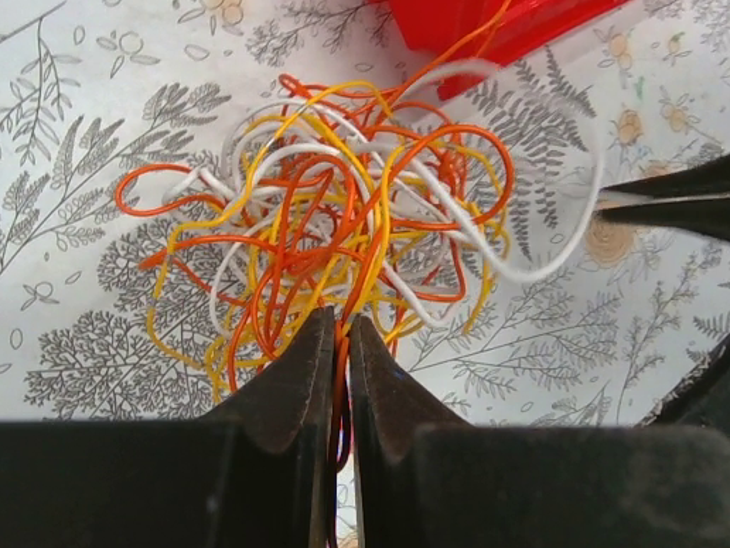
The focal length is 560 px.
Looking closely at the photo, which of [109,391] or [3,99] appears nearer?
[3,99]

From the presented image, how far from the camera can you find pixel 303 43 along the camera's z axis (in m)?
0.229

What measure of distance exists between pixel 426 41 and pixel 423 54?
2.1 centimetres

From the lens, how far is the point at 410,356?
0.870 feet

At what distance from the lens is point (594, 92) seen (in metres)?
0.294

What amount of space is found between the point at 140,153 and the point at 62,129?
28mm

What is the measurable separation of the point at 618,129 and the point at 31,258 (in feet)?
0.952

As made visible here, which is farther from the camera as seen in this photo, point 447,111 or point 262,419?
point 447,111

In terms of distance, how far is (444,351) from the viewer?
272 mm

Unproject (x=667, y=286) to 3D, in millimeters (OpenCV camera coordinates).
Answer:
(178, 7, 330)

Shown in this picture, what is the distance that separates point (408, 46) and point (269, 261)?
0.121 m

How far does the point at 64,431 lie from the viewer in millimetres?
33

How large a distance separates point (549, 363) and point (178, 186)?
0.208 meters

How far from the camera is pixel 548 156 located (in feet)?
0.937

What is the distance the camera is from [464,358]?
27.7 centimetres

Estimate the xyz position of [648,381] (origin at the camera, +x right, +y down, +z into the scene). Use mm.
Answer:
(167, 63, 331)

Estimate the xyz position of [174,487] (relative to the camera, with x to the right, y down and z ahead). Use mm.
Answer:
(-11, 13, 33)

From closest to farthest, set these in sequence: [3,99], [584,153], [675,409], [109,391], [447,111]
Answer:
[3,99], [109,391], [447,111], [584,153], [675,409]

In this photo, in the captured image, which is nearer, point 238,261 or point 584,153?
point 238,261

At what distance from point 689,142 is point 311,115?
0.236m

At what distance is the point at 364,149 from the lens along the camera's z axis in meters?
0.200

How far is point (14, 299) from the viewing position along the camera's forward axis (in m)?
0.197

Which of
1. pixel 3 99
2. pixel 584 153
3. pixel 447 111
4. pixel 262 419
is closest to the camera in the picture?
pixel 262 419
